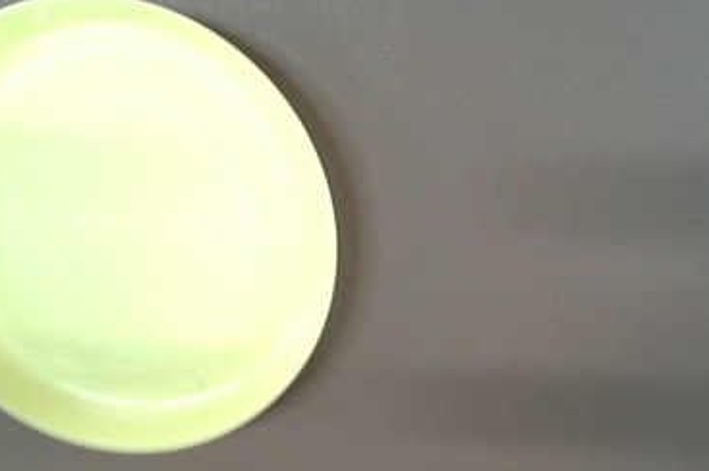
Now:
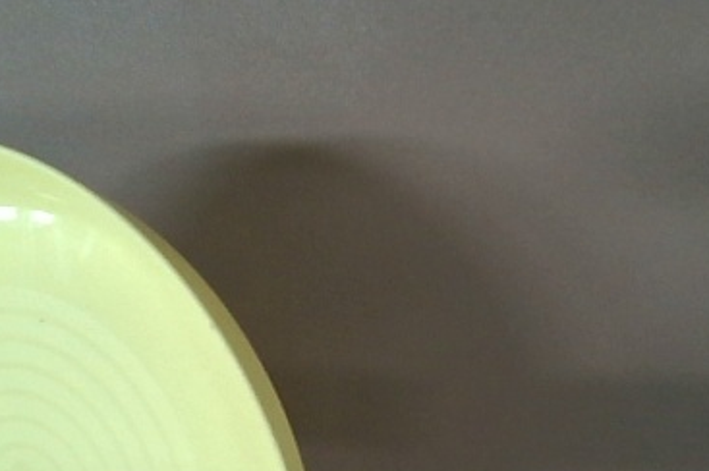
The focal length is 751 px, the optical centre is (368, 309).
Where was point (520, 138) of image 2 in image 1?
[386, 141]
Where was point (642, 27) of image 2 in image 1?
[477, 64]
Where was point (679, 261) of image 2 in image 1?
[502, 243]
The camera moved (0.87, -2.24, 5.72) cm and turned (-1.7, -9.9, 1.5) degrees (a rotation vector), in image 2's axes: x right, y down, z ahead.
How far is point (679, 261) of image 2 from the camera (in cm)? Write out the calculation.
In image 1: (502, 243)
Lens distortion: small
With the camera's turn undone = (502, 243) rotated by (1.7, 9.9, -1.5) degrees = (640, 211)
Parallax in y = 211 − 261 = -50 px
Pixels from centre = 211 − 309 = -98 px
Depth = (focal length × move down − pixels from centre × move ahead) ÷ parallax = (751 × (-2.24) − (-98) × 5.72) ÷ (-50) = (-1682.24 − (-560.56)) ÷ (-50) = -1121.68 ÷ (-50) = 22.4 cm
